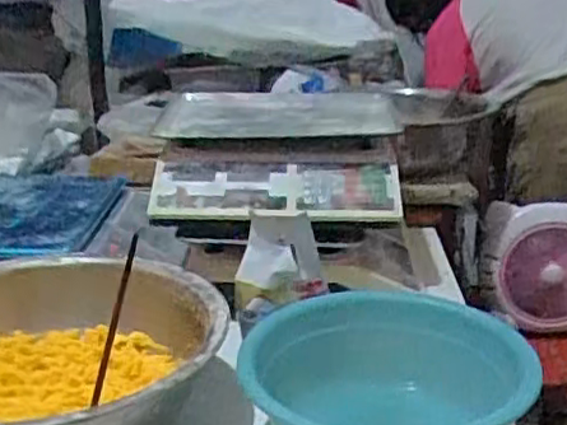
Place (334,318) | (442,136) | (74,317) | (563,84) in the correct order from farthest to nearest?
(563,84) → (442,136) → (74,317) → (334,318)

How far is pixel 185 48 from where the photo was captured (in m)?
1.760

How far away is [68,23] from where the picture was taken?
1783 mm

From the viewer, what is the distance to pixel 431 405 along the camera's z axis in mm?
851

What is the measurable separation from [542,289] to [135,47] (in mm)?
1015

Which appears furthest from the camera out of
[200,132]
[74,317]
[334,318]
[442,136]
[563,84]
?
[563,84]

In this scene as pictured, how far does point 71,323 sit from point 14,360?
10.1 cm

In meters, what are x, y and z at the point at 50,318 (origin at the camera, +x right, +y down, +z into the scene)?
(-0.289, 0.132, 0.974)

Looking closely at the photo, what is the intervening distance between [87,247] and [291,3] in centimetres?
144.4

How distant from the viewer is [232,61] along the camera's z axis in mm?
1793

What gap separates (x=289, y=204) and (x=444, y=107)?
0.691m

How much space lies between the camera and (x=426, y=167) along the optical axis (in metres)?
1.383

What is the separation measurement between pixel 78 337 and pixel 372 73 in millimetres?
1462

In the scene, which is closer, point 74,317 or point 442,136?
point 74,317

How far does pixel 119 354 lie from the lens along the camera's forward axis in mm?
911

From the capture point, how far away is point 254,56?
177.7 cm

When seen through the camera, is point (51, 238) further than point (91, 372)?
Yes

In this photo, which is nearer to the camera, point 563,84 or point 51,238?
point 51,238

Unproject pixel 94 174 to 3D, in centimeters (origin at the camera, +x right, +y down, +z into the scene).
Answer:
(-31.5, -6.3, 132.5)

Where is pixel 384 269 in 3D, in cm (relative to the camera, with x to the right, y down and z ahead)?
(13.2, 7.5, 104.3)

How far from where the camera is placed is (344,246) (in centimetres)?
100.0

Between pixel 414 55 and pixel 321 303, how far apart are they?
5.839 feet

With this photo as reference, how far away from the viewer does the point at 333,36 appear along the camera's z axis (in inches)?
72.71
